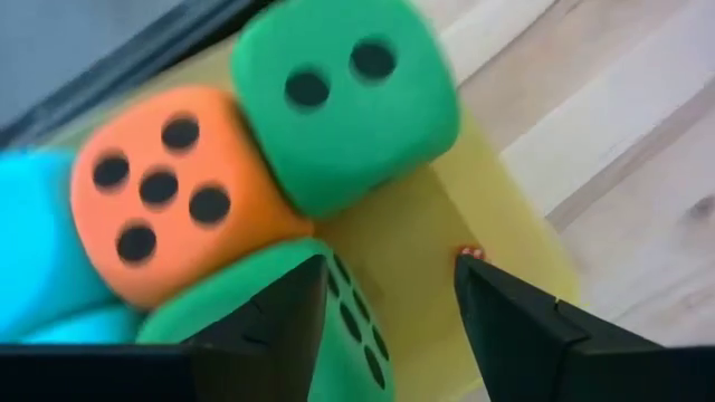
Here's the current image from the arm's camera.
which way does the orange-red die near (180, 207) need to move to get to the green die near (343, 83)? left or right?
right

Which way does the yellow tray near (453, 206) need to move relative to the camera to reach the green die near (343, 83), farther or closer?
closer

Given a maximum jaw aperture of 30 mm, is the orange-red die near (180, 207) too wide to be grasped between the jaws? Write 1 for yes and 0 for no.
1

Where is the orange-red die near (180, 207) relative to the yellow tray near (453, 206) in the image, left or right?
left

If the robot picked up the yellow tray near (453, 206) and carried it to the orange-red die near (180, 207), would that object end up farther from the camera or closer to it than where it started?
closer

